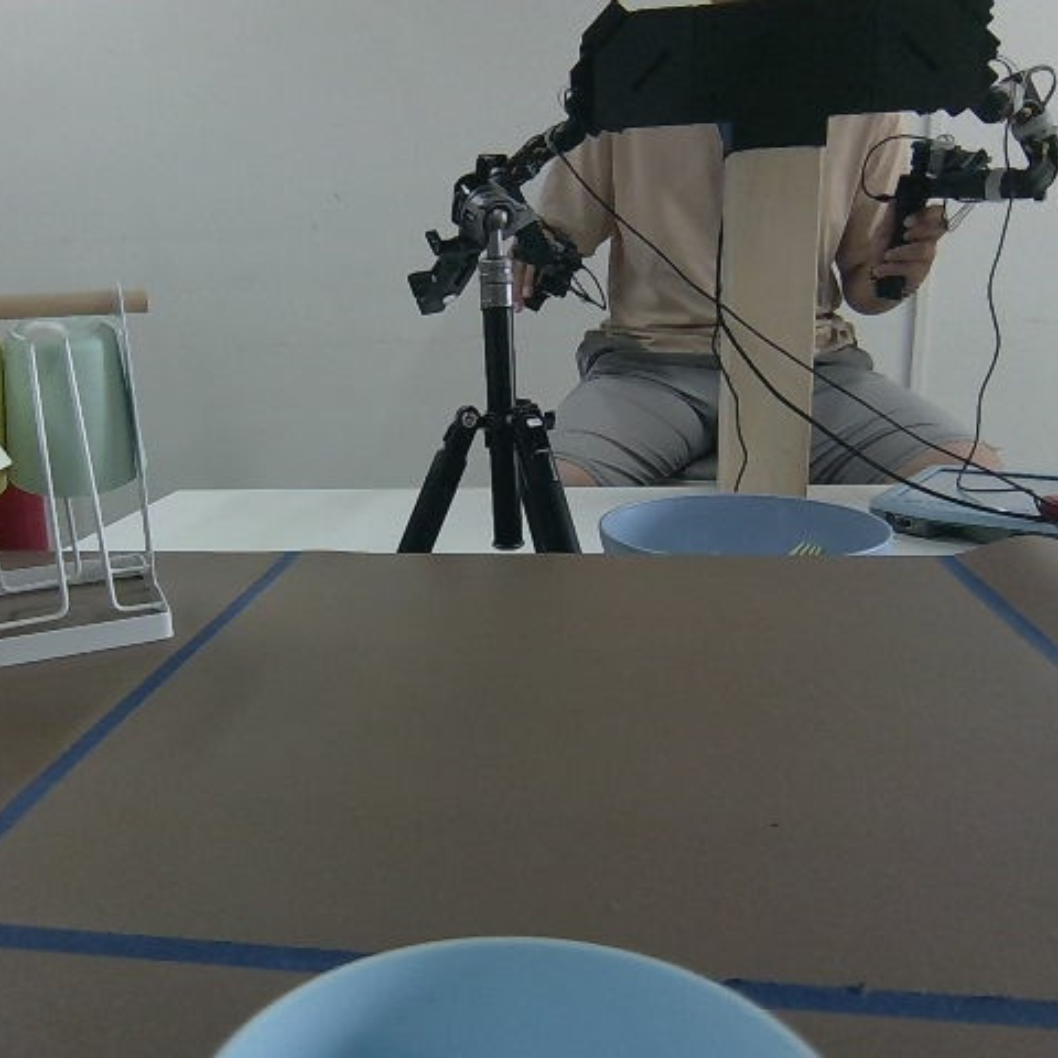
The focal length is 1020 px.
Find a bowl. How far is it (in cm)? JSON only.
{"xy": [713, 523], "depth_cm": 80.0}
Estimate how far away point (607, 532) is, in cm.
71.8
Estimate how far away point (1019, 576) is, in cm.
55.4
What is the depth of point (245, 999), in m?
0.263
